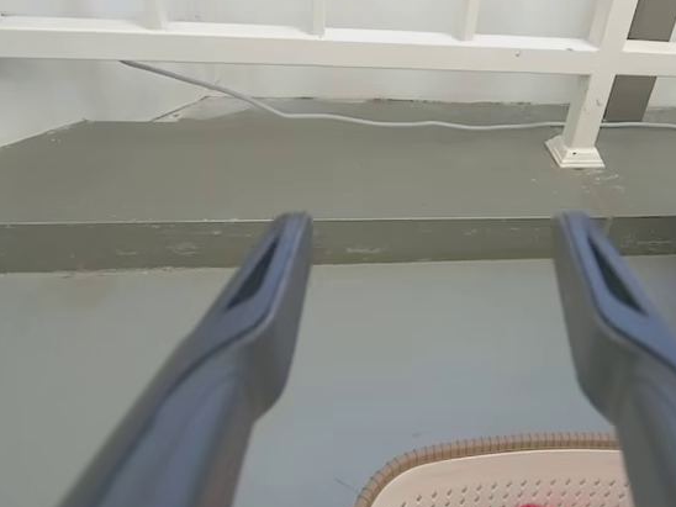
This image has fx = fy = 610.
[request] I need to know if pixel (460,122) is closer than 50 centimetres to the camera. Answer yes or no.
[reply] no
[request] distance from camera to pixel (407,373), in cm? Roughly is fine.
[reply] 68 centimetres
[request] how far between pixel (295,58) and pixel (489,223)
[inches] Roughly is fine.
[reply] 13 inches
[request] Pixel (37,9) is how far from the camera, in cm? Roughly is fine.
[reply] 78 centimetres
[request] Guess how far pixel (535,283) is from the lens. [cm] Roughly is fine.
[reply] 78 centimetres
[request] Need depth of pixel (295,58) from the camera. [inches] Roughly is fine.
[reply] 29 inches
